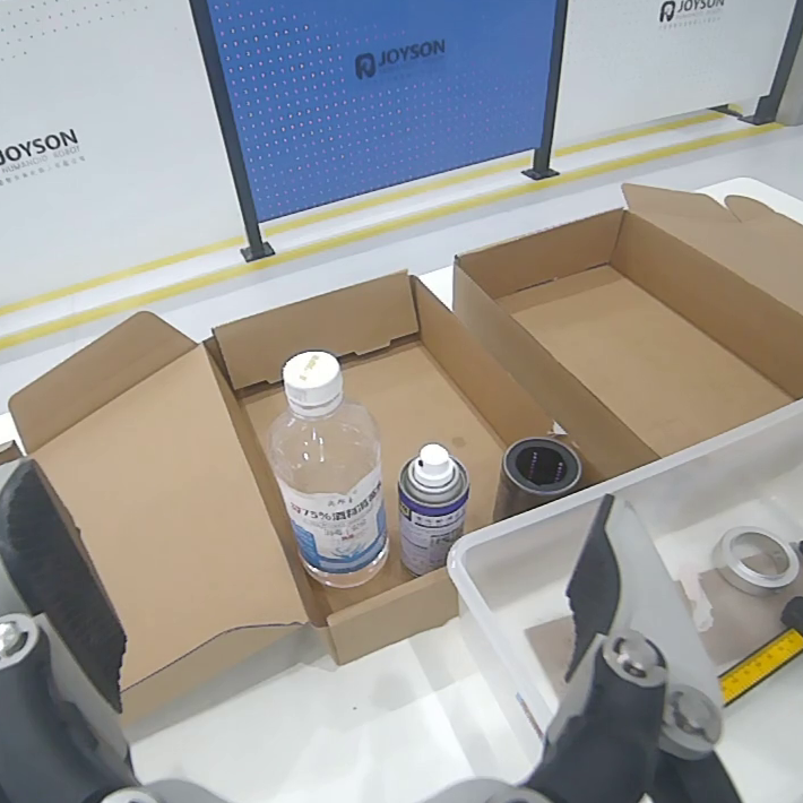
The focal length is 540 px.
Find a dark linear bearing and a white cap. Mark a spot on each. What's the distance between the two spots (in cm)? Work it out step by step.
Dark linear bearing: at (536, 478), depth ≈ 38.0 cm
White cap: at (313, 381), depth ≈ 27.4 cm
Offset across the image ≈ 16.2 cm
Depth offset = 38.0 − 27.4 = 10.6 cm
Distance = √(offset across the image² + depth offset²) = √(16.2² + 10.6²) = 19.4 cm
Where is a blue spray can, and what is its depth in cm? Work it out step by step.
Pixel: (434, 514)
Edges: (398, 509), (466, 509)
Apparent span = 466 − 398 = 68 px
True span ≈ 4.2 cm
Depth = focal length × true span / apparent span = 540 × 4.2 / 68 = 33.4 cm
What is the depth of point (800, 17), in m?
2.354
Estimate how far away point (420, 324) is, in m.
0.554
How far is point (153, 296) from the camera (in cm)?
223.7
